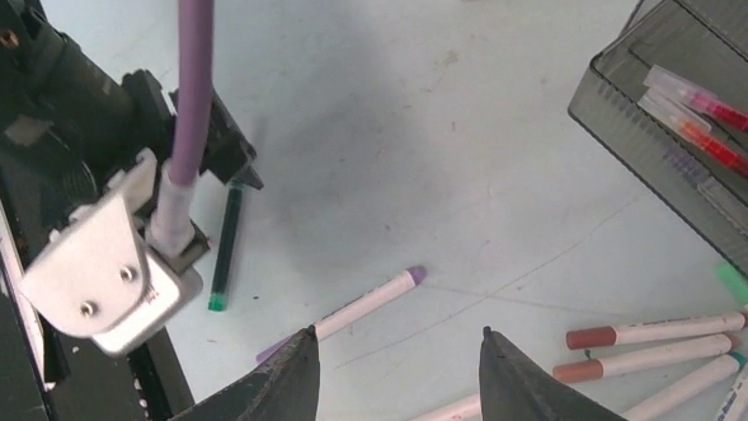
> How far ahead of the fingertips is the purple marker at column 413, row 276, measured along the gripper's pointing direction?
Approximately 0.153 meters.
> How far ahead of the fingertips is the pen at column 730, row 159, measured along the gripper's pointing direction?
Approximately 0.175 meters.
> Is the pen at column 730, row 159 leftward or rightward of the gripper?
Right.
